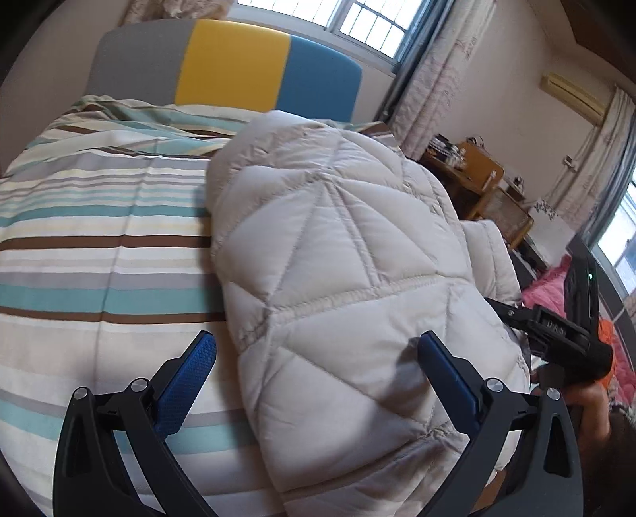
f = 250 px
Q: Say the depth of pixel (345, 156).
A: In this image, the depth of pixel (345, 156) is roughly 168 mm.
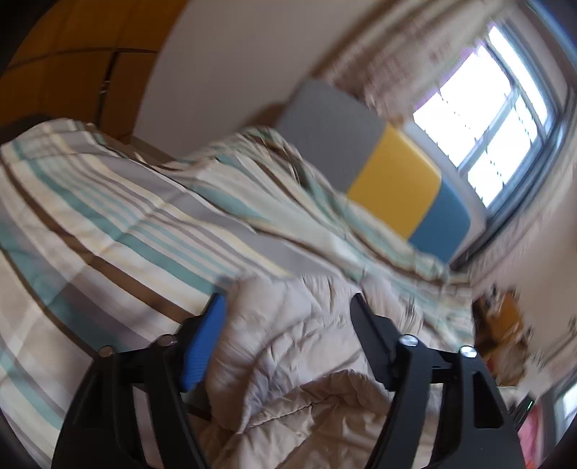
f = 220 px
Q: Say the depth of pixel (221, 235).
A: In this image, the depth of pixel (221, 235) is roughly 317 mm.
